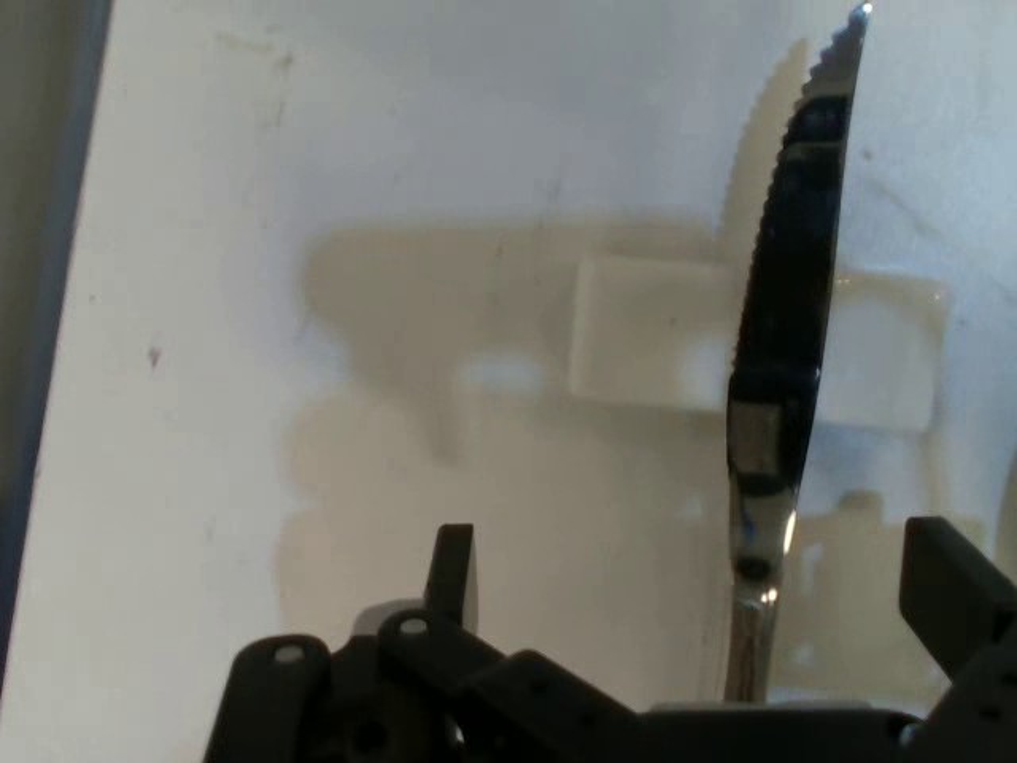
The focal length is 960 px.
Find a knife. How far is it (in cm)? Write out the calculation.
Location: (777, 366)
Edges: (737, 341), (824, 354)
Span in pixels = √((824 − 737)² + (354 − 341)²) = 88 px
Physical span ≈ 1.7 cm
Distance from the camera = focal length × physical span ÷ span in pixels = 960 × 1.7 ÷ 88 = 18.5 cm
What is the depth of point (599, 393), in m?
0.213
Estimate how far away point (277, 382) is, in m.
0.237
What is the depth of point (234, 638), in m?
0.250
